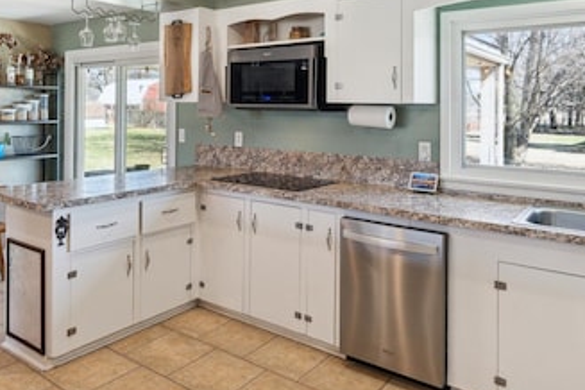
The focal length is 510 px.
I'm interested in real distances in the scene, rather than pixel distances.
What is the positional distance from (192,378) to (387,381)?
3.37ft

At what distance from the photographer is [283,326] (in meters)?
3.26

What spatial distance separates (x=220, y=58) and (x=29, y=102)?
10.5 feet

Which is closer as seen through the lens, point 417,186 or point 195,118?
point 417,186

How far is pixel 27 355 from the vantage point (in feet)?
9.81

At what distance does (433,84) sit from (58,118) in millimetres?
4624

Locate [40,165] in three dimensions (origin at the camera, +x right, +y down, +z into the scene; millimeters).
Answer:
(-3019, -382, 6119)

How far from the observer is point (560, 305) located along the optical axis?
227 centimetres

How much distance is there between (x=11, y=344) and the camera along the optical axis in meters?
3.12

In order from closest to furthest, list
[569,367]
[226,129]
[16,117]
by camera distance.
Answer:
[569,367], [226,129], [16,117]

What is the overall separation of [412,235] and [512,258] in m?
0.47

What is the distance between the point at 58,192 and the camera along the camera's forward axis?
2967mm

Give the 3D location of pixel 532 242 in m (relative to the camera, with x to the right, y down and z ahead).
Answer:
(1.08, 0.20, 2.30)

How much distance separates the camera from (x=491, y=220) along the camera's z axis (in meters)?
2.38

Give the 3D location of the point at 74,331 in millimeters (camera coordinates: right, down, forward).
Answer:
(-1211, 741, 2953)

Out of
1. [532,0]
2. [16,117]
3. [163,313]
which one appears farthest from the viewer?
[16,117]

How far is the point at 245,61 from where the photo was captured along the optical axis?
11.4 feet

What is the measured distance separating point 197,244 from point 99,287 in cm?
76

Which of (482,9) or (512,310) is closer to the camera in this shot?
(512,310)

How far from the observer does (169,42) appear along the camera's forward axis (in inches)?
148

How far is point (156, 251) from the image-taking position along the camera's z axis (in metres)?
3.33

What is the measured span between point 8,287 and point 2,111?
126 inches
